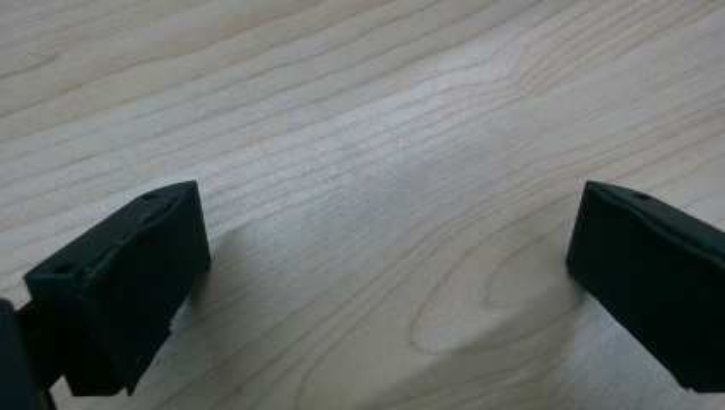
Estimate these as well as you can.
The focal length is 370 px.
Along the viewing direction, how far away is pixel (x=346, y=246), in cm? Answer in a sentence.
Its depth is about 10.2 centimeters.
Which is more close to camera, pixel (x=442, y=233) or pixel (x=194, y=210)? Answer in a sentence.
Pixel (x=194, y=210) is in front.
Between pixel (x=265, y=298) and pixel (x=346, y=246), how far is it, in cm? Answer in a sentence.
They're about 2.5 centimeters apart.
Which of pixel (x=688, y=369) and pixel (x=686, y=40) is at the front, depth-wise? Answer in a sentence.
It's pixel (x=688, y=369).
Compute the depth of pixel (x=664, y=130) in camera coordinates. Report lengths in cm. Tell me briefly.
Depth: 11.9 centimeters.
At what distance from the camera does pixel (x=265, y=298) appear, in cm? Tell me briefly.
About 9.7 centimeters from the camera.
